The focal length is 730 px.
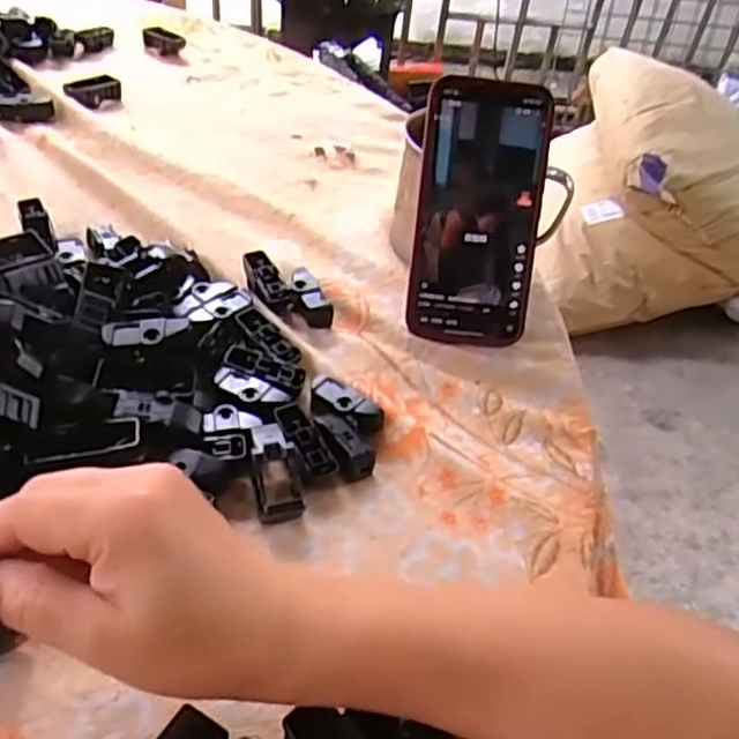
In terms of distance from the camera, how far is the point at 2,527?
0.237 m

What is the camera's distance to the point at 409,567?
352 millimetres

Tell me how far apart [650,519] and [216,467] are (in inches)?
42.01

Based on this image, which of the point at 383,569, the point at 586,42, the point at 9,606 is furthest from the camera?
the point at 586,42

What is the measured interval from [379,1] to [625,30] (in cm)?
58.5

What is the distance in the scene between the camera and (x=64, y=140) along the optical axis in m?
0.573

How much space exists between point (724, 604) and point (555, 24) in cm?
138.2

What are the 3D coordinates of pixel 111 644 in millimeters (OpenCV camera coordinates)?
(-79, 85, 224)

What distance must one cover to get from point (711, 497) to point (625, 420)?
0.202 m

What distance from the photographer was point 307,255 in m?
0.512

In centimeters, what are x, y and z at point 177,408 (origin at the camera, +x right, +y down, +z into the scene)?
(-9.6, 1.9, 36.3)

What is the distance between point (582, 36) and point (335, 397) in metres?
1.658

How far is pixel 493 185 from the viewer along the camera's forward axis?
0.441 metres

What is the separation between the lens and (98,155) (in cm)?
56.4

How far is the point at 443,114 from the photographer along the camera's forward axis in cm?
43.6

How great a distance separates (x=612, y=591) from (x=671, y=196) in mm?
922

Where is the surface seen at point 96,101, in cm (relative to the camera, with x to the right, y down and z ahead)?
(-23.4, -23.0, 62.3)

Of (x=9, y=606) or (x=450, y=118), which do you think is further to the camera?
(x=450, y=118)

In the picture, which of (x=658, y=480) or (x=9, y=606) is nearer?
(x=9, y=606)

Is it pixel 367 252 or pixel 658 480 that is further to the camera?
pixel 658 480

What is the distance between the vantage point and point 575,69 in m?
1.786

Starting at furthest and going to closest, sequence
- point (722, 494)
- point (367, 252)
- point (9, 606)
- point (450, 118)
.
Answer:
1. point (722, 494)
2. point (367, 252)
3. point (450, 118)
4. point (9, 606)

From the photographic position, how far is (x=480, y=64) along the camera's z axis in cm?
191.9
